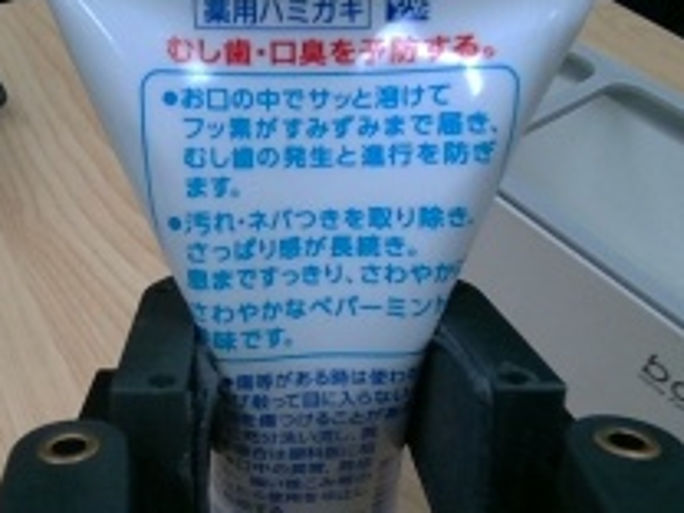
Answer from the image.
Let me know the depth of the surface at <350, 320>. Answer in inches. Return JSON. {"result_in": 3.3}
What distance is the tube @ <320, 212> from the camera at? Answer in inches. Return JSON. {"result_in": 3.1}
Which has more distance from the camera: the surface at <353, 383> or the surface at <37, 44>? Return JSON. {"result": "surface at <37, 44>"}
How far is the surface at <90, 185> beyond the surface at <679, 106> as seen from the camera? Answer in inches. Return JSON. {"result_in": 4.7}
What is the distance between the camera and the surface at <156, 27>? Answer in inches. Return JSON. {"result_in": 2.8}
Estimate the true distance between the surface at <350, 320> and the tube @ <320, 212>. Answer in inches. Return JSON. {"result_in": 0.5}
